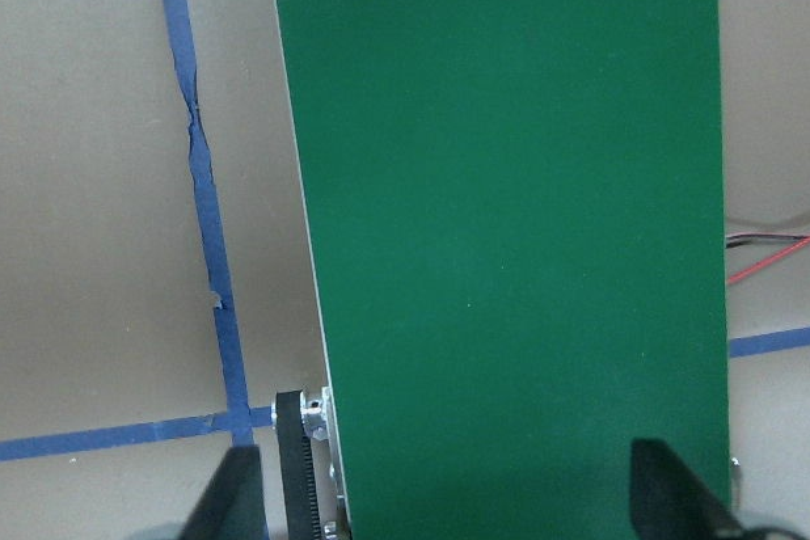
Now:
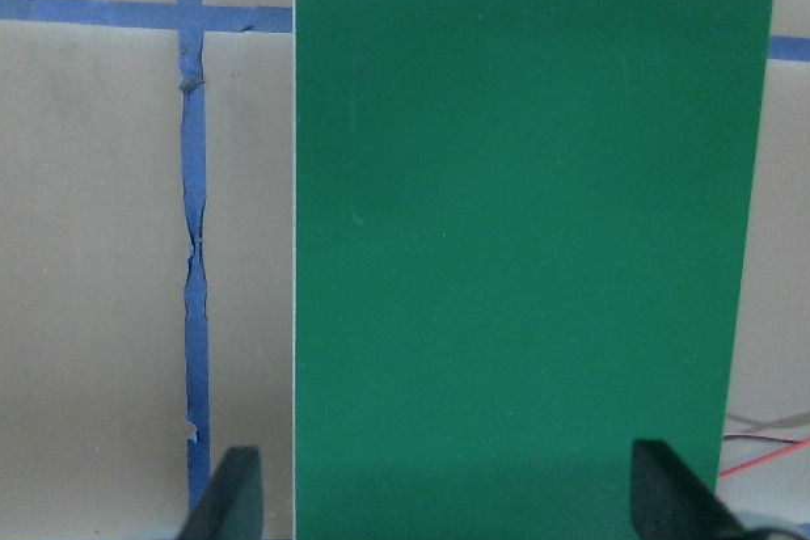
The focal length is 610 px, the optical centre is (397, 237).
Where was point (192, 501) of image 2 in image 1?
[225, 370]
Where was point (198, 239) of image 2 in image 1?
[195, 106]
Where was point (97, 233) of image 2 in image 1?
[97, 113]
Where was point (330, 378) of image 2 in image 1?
[337, 177]
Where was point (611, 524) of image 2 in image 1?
[629, 297]
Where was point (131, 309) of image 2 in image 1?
[141, 185]
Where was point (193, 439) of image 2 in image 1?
[218, 307]
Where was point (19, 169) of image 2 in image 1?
[13, 59]
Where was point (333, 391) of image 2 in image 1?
[342, 190]
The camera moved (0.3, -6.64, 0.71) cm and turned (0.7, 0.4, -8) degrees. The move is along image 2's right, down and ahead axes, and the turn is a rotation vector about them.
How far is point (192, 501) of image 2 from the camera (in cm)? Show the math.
Same point in image 1: (225, 370)
Lens distortion: small
Without the rotation = (225, 370) rotated by (-0.7, -0.4, 8) degrees = (203, 352)
Disparity in y = 352 - 501 = -149 px
Pixels from centre = 352 - 237 = 115 px
Depth = (focal length * move down - pixels from centre * move ahead) / disparity = (610 * (-6.64) - 115 * 0.71) / (-149) = (-4050.4 - 81.65) / (-149) = -4132.05 / (-149) = 27.7 cm
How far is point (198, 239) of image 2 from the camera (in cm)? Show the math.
Same point in image 1: (195, 106)
Lens distortion: small
Without the rotation = (195, 106) rotated by (-0.7, -0.4, 8) degrees = (211, 86)
Disparity in y = 86 - 239 = -153 px
Pixels from centre = 86 - 237 = -151 px
Depth = (focal length * move down - pixels from centre * move ahead) / disparity = (610 * (-6.64) - (-151) * 0.71) / (-153) = (-4050.4 - (-107.21)) / (-153) = -3943.19 / (-153) = 25.8 cm
